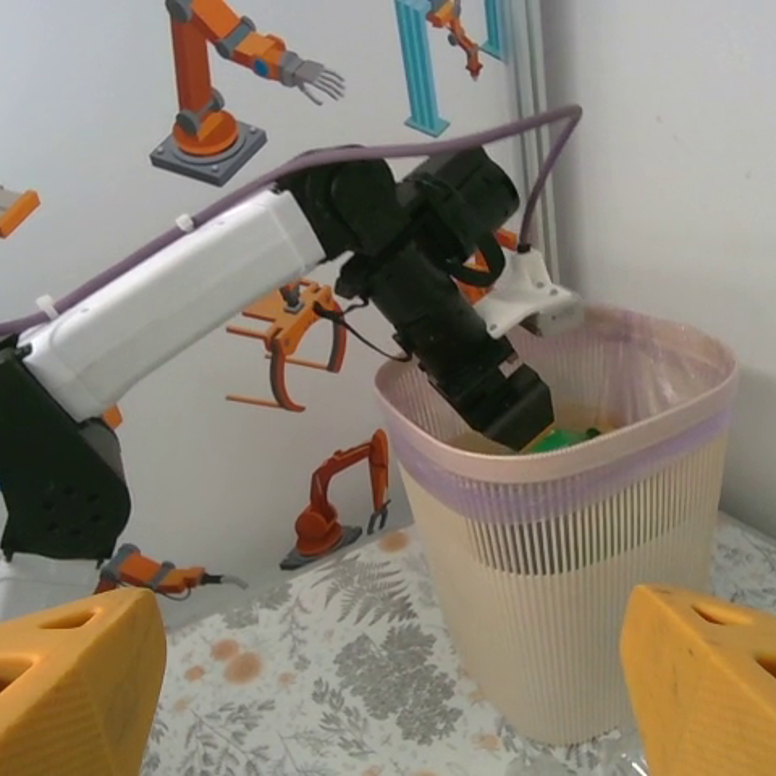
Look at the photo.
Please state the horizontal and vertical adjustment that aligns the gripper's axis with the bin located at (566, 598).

Right 0.13 m and down 0.27 m.

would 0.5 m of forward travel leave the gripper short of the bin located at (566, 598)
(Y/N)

N.

